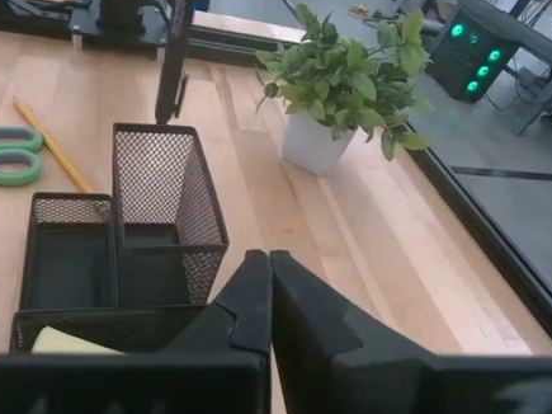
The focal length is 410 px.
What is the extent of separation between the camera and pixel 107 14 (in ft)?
1.65

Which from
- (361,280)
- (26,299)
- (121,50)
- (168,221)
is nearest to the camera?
(26,299)

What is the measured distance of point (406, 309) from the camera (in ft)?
1.15

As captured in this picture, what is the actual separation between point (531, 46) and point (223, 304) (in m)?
3.59

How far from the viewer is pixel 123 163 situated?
264 mm

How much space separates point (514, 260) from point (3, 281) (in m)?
0.43

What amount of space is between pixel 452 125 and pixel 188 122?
301.0 centimetres

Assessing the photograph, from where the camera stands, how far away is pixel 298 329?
0.07m

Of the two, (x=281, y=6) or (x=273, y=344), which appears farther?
(x=281, y=6)

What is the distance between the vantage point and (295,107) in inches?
14.61

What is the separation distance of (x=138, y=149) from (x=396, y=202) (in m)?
0.30

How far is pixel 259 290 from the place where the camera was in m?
0.08

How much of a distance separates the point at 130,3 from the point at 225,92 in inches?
6.36

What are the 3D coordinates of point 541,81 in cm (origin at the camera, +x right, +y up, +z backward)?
(201.7, 95.9, -341.1)

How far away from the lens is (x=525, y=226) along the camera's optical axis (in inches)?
93.82

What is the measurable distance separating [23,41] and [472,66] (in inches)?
135.25

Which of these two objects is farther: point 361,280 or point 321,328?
point 361,280

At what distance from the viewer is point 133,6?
1.644 feet

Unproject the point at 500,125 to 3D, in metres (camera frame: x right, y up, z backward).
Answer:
(1.704, 0.627, -3.371)

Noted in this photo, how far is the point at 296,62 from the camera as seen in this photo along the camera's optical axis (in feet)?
1.24

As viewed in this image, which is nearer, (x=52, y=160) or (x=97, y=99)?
(x=52, y=160)

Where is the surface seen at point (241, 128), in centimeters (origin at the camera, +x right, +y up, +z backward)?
(-4.0, 8.9, -47.1)

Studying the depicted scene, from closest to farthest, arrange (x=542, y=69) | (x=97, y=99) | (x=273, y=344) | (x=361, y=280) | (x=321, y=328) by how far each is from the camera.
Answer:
(x=321, y=328)
(x=273, y=344)
(x=361, y=280)
(x=97, y=99)
(x=542, y=69)
